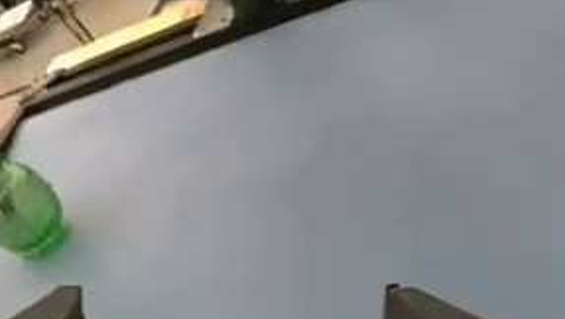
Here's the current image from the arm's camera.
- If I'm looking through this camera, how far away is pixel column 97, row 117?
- Along the camera's viewing axis, pixel column 97, row 117 is 755 millimeters out.
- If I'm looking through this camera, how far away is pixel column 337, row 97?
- Along the camera's viewing axis, pixel column 337, row 97 is 579 millimeters out.
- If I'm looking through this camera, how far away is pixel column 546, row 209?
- Along the camera's viewing axis, pixel column 546, row 209 is 400 millimeters out.
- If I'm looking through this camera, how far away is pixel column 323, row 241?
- Along the camera's viewing axis, pixel column 323, row 241 is 445 millimeters out.
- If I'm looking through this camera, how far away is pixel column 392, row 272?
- Along the camera's viewing axis, pixel column 392, row 272 is 402 millimeters out.
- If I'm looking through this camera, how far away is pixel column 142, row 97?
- Along the camera's viewing axis, pixel column 142, row 97 is 744 millimeters out.
